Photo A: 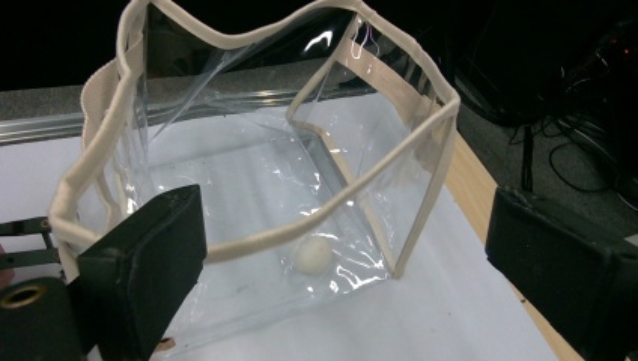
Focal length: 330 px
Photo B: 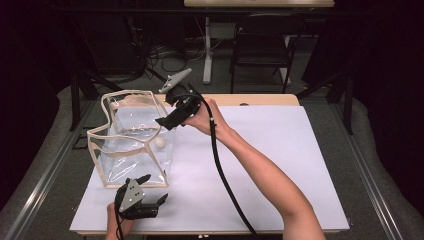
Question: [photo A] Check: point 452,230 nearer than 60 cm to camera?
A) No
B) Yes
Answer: B

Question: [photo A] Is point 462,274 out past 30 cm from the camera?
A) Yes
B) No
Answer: A

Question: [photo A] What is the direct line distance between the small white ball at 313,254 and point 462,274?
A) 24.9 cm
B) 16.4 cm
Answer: B

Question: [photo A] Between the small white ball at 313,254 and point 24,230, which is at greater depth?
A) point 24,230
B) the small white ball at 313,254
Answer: B

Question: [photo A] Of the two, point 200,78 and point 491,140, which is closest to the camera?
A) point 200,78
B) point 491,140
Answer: A

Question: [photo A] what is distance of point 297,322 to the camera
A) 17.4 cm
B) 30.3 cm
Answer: B

